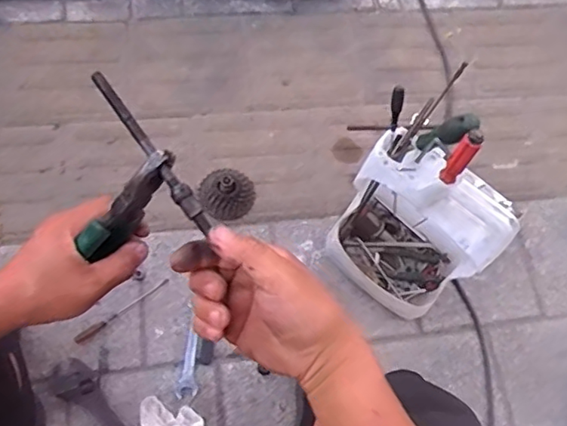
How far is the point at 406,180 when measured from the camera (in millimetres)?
796

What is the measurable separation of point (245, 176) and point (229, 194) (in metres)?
0.061

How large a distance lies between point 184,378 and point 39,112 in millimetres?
599

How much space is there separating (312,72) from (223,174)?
340 millimetres

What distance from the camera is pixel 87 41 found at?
3.971ft

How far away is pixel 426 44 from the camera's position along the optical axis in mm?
1317

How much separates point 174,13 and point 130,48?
0.446ft

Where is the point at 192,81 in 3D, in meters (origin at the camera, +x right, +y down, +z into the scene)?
(-0.195, -0.283, 1.225)

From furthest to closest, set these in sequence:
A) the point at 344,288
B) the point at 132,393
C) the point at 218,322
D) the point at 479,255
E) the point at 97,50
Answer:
1. the point at 97,50
2. the point at 344,288
3. the point at 132,393
4. the point at 479,255
5. the point at 218,322

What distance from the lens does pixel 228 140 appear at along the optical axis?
1154 millimetres

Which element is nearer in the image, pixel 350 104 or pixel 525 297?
pixel 525 297

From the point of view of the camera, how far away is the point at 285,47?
127.7 centimetres

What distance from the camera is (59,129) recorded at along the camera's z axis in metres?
1.120

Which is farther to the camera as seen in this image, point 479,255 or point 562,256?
point 562,256

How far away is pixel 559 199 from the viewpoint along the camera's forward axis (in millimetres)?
1200

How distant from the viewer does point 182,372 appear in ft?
3.170

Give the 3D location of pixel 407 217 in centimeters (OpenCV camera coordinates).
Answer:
(20.5, 0.8, 93.7)

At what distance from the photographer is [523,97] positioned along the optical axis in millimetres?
1277

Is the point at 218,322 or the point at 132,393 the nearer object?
the point at 218,322

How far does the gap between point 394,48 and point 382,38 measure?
0.121 ft

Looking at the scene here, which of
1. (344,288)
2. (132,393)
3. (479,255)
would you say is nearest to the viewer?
(479,255)

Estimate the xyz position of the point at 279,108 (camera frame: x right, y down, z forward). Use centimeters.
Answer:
(-0.8, -22.3, 120.9)

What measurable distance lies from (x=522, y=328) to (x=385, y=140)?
0.506 meters
